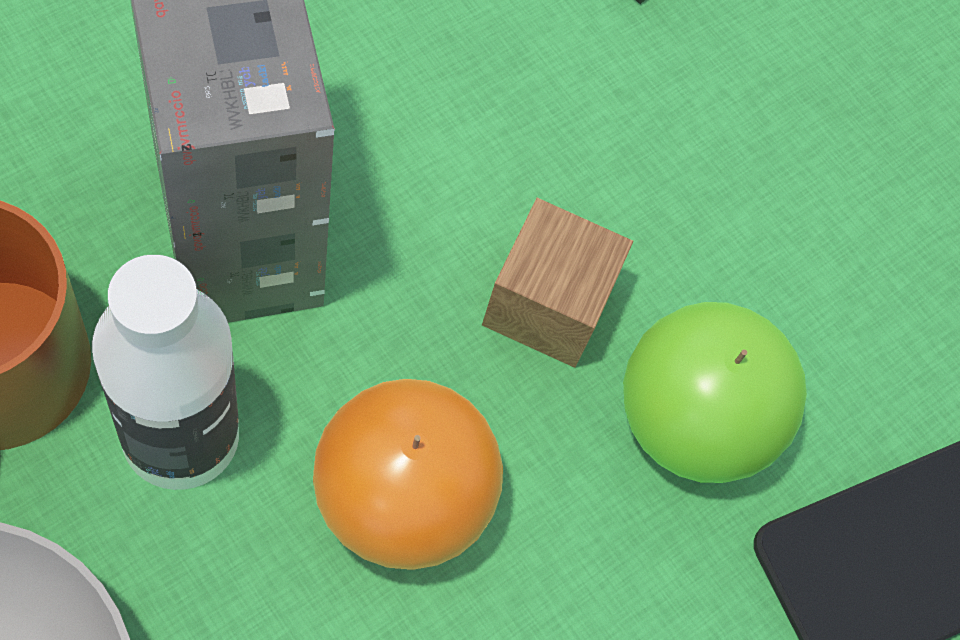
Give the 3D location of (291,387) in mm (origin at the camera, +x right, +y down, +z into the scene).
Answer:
(-85, 30, 653)

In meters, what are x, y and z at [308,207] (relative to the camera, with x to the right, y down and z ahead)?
(-0.068, -0.045, 0.576)

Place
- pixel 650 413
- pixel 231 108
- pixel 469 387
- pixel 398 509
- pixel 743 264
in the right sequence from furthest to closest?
1. pixel 743 264
2. pixel 469 387
3. pixel 650 413
4. pixel 398 509
5. pixel 231 108

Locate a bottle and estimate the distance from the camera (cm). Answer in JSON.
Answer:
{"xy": [167, 374], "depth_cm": 52.3}

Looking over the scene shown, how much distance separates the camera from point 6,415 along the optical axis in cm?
59.2

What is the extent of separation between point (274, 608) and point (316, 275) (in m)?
0.144

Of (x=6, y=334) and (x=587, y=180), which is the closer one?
(x=6, y=334)

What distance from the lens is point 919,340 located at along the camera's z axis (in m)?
0.702

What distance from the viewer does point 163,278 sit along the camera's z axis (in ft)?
1.658

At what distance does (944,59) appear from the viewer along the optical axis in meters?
0.771

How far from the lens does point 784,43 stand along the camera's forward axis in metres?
0.762

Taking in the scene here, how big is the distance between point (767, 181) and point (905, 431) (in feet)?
0.463

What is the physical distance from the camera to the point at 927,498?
660 mm

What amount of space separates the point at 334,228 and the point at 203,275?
0.094 m

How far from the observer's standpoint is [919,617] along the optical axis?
638 mm

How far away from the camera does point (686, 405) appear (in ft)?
1.977

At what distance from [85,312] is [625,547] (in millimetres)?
263

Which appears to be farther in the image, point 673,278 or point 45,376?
point 673,278
